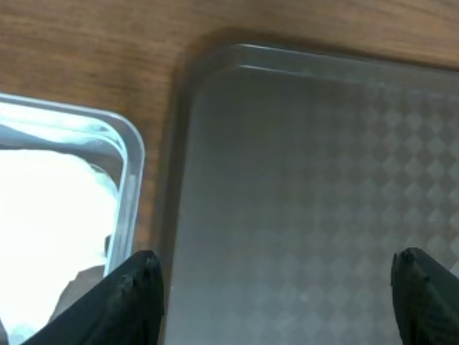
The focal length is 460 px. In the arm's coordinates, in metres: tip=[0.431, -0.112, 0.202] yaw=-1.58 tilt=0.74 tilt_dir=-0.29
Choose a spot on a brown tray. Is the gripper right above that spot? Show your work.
Brown tray: pixel (362, 159)
Spot straight below the gripper: (196, 241)
Error right in the image ~ 0.110 m
Error up in the image ~ 0.056 m
Image right, in the arm's axes = (cos(yaw), sin(yaw)) = (cos(-1.58), sin(-1.58)) = (-0.009, -1.000)
Image up, in the arm's axes = (-sin(yaw), cos(yaw)) = (1.000, -0.009)
Move = error right * image right + error up * image up = 0.110 * (-0.009, -1.000) + 0.056 * (1.000, -0.009) = (0.055, -0.111) m
Target = tip + move = (0.431, -0.112) + (0.055, -0.111) = (0.486, -0.223) m
Length of the move = sqrt(0.055**2 + (-0.111)**2) = 0.124 m
Lined up (within 0.02 m)? 0.124 >= 0.02, so no
